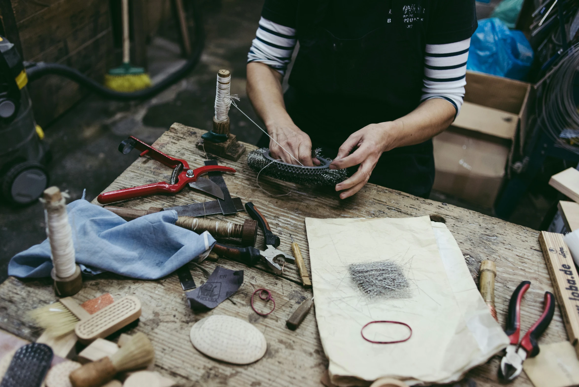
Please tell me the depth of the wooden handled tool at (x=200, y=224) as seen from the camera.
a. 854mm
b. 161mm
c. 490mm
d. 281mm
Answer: a.
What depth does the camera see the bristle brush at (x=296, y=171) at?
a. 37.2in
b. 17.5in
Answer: a.
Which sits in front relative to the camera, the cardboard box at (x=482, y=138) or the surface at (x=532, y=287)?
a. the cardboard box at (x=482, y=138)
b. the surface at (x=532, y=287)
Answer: b.
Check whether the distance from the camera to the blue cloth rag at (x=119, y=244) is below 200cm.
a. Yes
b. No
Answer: a.
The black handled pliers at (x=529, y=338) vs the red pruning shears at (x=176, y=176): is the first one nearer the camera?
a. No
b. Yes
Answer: b.
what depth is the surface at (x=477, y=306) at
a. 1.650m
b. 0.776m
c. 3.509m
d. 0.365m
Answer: b.
